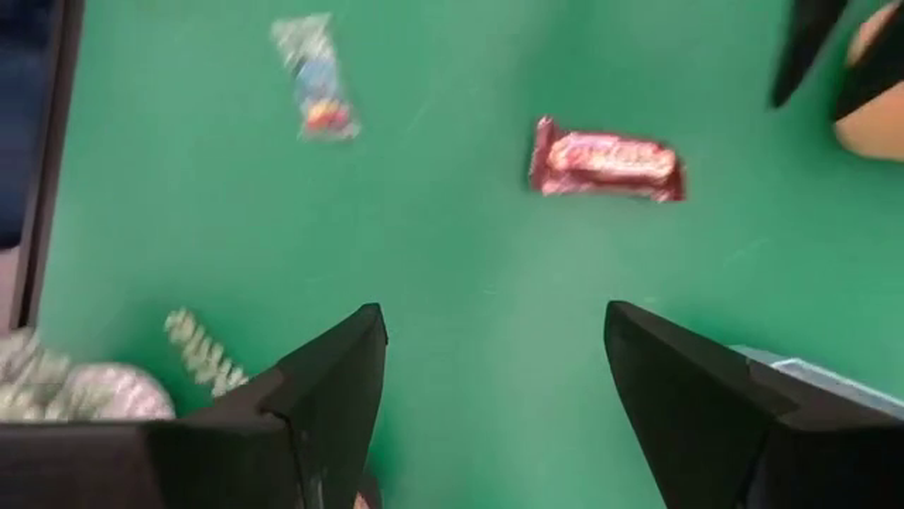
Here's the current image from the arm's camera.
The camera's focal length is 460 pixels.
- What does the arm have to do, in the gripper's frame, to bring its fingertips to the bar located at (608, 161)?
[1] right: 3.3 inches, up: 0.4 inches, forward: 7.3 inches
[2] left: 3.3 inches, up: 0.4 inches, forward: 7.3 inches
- 1
